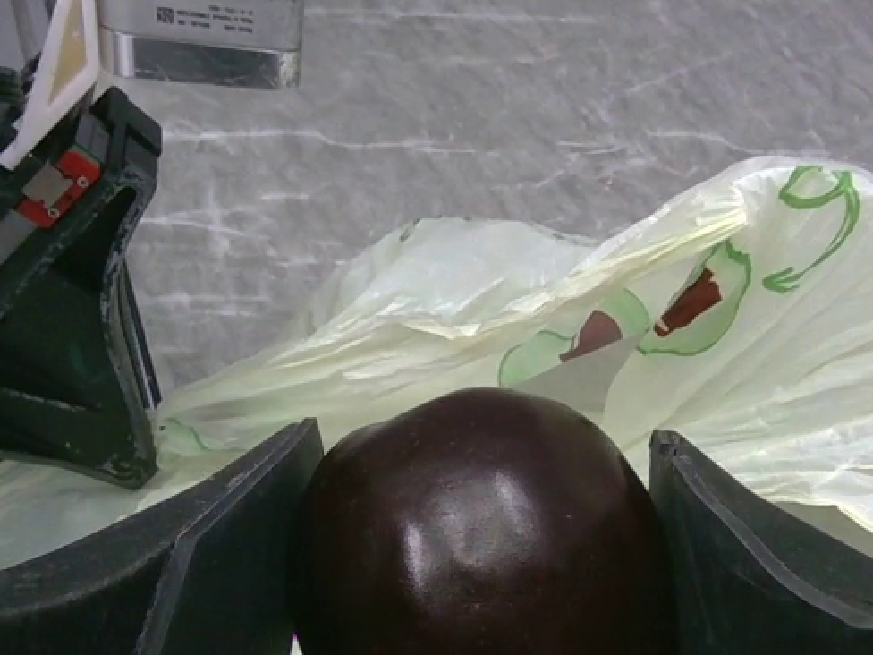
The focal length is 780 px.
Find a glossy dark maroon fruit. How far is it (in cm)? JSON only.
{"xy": [485, 605], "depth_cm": 10.6}
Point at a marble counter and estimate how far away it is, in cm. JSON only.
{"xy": [637, 49], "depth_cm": 49.3}
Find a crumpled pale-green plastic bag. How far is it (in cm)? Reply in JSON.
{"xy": [852, 335], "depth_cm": 18.3}
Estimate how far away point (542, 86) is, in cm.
47.7
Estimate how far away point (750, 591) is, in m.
0.085
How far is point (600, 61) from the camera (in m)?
0.488
